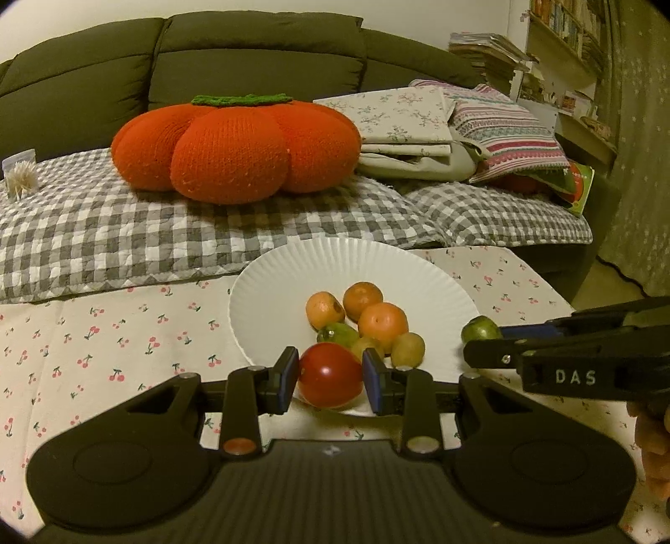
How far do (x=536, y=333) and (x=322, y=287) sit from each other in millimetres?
198

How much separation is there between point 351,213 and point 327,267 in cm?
10.7

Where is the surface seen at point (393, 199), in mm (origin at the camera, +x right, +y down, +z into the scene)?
(96, -126, 461)

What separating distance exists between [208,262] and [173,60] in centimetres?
69.7

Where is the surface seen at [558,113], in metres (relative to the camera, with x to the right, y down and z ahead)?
(1.018, -0.751, 0.964)

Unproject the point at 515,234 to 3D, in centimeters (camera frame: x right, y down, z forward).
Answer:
(33.1, -8.4, 48.7)

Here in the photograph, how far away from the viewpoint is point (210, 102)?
0.34m

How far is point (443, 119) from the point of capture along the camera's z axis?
0.53 metres

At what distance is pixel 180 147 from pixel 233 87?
53.5cm

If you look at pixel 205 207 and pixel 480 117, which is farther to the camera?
pixel 480 117

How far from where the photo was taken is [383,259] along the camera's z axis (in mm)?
326

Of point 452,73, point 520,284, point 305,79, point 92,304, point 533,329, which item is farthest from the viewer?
point 452,73

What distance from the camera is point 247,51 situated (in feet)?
2.08

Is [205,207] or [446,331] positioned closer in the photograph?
[446,331]

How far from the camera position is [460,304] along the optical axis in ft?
0.90

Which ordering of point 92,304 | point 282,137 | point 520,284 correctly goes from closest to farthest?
point 92,304 → point 282,137 → point 520,284

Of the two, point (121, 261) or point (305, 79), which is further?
point (305, 79)

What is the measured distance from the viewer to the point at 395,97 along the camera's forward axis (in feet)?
1.95

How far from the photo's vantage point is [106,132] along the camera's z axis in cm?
56.4

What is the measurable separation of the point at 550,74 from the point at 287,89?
1.81 m

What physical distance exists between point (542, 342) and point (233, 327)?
0.19 m

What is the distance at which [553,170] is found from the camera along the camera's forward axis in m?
0.56

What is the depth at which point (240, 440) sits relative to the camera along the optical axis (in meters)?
0.06
